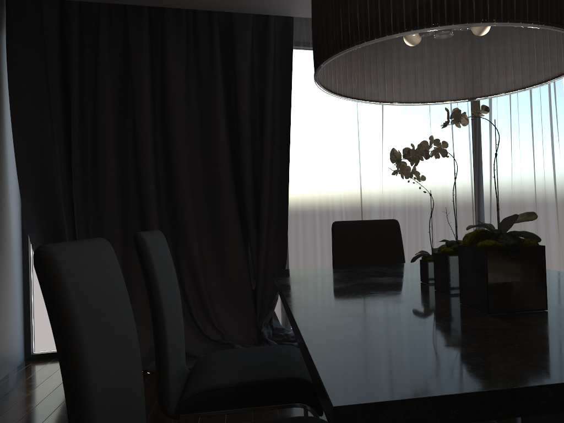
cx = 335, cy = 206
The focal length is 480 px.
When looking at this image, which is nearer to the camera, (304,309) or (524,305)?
(524,305)

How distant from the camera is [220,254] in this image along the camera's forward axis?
376 cm

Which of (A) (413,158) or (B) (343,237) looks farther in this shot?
(B) (343,237)

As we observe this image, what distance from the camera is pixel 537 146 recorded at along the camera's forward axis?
4760 millimetres

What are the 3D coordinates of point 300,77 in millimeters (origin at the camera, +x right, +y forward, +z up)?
(-298, 4155, 1104)

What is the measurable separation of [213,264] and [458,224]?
2.20 m

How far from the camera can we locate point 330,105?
4186 millimetres

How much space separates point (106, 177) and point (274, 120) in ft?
4.33

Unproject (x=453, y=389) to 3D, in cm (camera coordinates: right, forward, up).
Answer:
(16, 65, -24)

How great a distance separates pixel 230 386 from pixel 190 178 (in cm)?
246

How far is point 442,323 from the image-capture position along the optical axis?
103cm

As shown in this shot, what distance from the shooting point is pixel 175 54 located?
3645 millimetres

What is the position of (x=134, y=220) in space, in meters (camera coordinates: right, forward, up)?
(-1.48, 3.57, -0.10)

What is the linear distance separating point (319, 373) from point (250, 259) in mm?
3278

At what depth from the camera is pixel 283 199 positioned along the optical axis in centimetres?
391

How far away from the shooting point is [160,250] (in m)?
1.63

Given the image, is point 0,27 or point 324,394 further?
point 0,27

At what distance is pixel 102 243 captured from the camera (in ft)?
3.52

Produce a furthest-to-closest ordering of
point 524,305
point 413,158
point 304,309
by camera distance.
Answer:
1. point 413,158
2. point 304,309
3. point 524,305

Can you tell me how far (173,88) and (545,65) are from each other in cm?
289

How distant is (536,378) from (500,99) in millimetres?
4398

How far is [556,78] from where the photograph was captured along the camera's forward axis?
1565 mm

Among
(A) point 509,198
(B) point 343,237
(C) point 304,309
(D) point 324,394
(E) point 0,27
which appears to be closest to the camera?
(D) point 324,394
